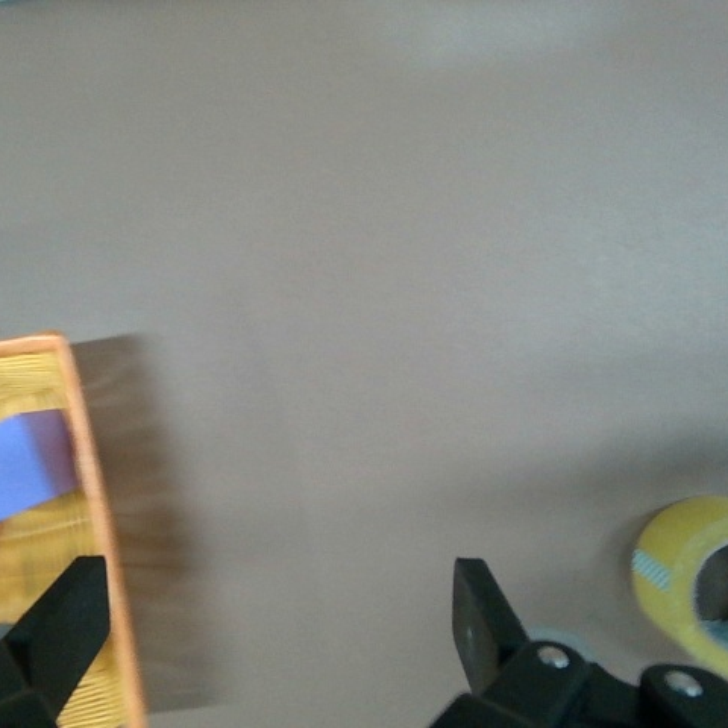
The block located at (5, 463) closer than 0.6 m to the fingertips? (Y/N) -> Y
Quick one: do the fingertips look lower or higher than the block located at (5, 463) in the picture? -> lower
